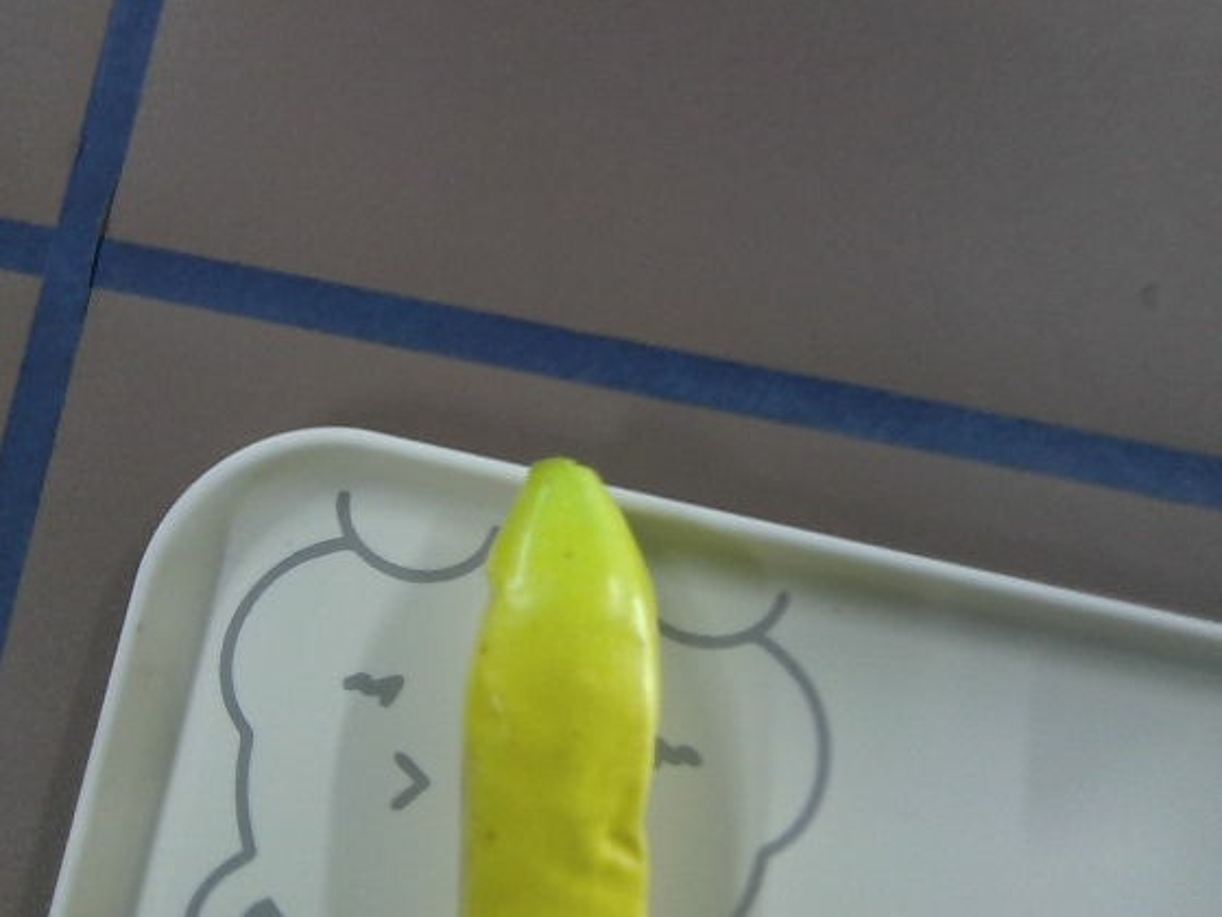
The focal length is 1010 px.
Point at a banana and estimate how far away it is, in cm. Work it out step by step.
Location: (564, 675)
Opposite edges: (471, 686), (658, 692)
Span in pixels = √((658 − 471)² + (692 − 686)²) = 187 px
True span ≈ 2.9 cm
Distance from the camera = focal length × true span ÷ span in pixels = 1010 × 2.9 ÷ 187 = 15.7 cm
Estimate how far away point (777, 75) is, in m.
0.20
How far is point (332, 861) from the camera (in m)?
0.18
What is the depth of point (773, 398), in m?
0.20
